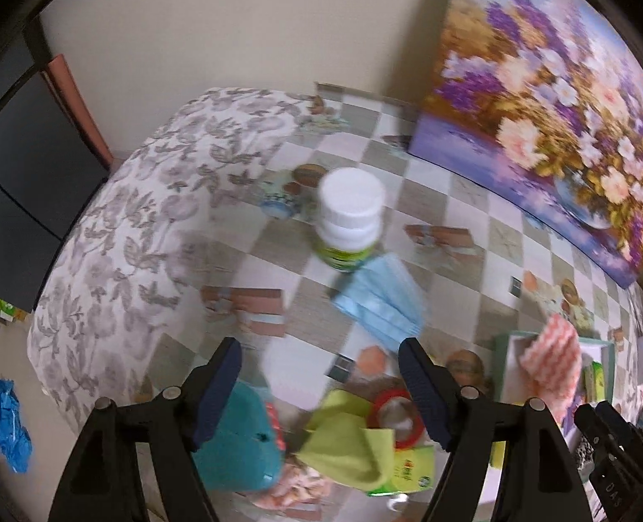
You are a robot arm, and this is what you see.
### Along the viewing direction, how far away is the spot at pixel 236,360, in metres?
It's about 0.10 m away.

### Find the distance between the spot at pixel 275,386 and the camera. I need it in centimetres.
22 cm or so.

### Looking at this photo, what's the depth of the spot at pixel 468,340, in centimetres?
24 cm or so.

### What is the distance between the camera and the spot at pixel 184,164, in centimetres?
Roughly 35 cm from the viewpoint.

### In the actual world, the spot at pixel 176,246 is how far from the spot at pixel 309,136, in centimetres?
About 25 cm.

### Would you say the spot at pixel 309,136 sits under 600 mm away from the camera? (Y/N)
Y.

